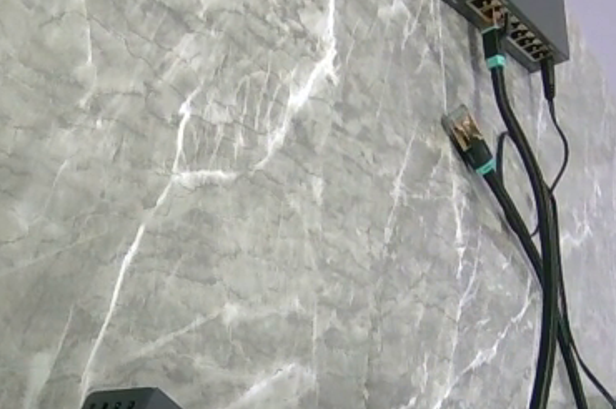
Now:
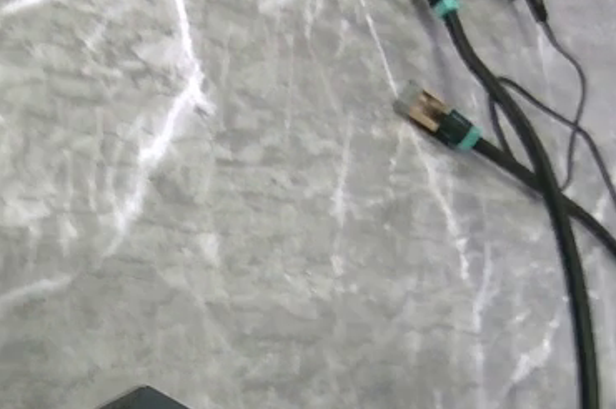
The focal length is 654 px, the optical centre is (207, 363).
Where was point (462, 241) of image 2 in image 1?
[461, 249]
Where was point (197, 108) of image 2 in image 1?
[328, 77]
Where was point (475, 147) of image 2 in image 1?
[486, 176]
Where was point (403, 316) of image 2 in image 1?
[417, 290]
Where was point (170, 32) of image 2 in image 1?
[322, 8]
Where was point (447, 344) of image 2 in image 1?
[438, 322]
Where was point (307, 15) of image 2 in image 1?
[405, 31]
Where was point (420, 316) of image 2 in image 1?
[427, 295]
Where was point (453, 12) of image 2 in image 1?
[500, 67]
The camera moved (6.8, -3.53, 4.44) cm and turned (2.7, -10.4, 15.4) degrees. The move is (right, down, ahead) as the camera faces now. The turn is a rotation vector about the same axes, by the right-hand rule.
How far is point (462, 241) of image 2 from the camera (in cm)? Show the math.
Same point in image 1: (461, 249)
Lens distortion: small
Corrected for the turn = (461, 249) rotated by (-2.7, 10.4, -15.4) degrees = (565, 187)
Disparity in x = 565 - 462 = 103 px
Pixels from centre = 565 - 207 = 358 px
Depth = (focal length * move right - pixels from centre * move ahead) / disparity = (654 * 6.8 - 358 * 4.44) / 103 = (4447.2 - 1589.52) / 103 = 2857.68 / 103 = 27.7 cm
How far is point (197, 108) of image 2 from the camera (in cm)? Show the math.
Same point in image 1: (328, 77)
Lens distortion: small
Corrected for the turn = (328, 77) rotated by (-2.7, 10.4, -15.4) degrees = (371, 64)
Disparity in x = 371 - 197 = 174 px
Pixels from centre = 371 - 207 = 164 px
Depth = (focal length * move right - pixels from centre * move ahead) / disparity = (654 * 6.8 - 164 * 4.44) / 174 = (4447.2 - 728.16) / 174 = 3719.04 / 174 = 21.4 cm
